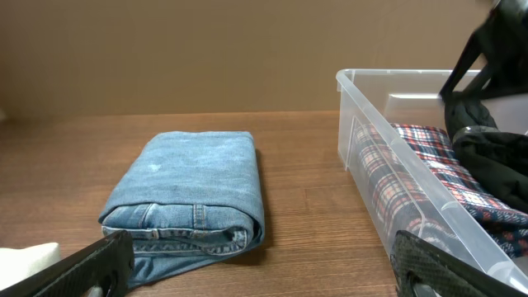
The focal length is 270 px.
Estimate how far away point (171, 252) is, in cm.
26.9
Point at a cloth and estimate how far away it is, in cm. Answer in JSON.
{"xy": [184, 202], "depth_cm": 28.1}
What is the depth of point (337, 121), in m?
0.572
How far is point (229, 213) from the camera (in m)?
0.271
